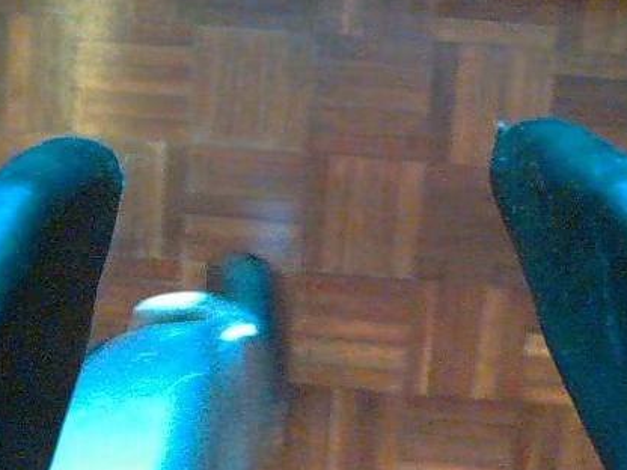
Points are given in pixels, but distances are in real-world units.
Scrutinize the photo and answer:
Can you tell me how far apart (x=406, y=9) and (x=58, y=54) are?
0.373m

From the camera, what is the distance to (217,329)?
1.004 ft

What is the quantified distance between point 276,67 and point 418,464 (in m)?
0.461

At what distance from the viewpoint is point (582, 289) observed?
0.074 meters

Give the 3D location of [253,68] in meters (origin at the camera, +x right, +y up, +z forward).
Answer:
(-0.062, 0.176, 0.630)

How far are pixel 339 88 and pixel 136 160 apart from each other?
0.754ft

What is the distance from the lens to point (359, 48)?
0.629m

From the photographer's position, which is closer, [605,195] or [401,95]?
[605,195]

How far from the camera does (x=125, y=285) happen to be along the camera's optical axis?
2.161ft

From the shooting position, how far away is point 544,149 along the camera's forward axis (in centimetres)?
8.2

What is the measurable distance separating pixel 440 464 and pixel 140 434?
22.85 inches

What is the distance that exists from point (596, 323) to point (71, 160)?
0.071 meters

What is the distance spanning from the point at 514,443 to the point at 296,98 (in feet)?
1.463

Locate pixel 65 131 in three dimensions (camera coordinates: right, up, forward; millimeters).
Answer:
(-265, 111, 639)

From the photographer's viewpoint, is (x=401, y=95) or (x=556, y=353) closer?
(x=556, y=353)

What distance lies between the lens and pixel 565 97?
63.6 cm

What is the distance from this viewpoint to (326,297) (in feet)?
2.179

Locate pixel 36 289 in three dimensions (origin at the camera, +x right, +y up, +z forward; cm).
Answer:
(-3.1, -0.6, 6.8)

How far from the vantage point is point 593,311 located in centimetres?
7.2

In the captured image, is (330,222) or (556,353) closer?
(556,353)

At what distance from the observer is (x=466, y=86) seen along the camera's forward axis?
0.632 metres
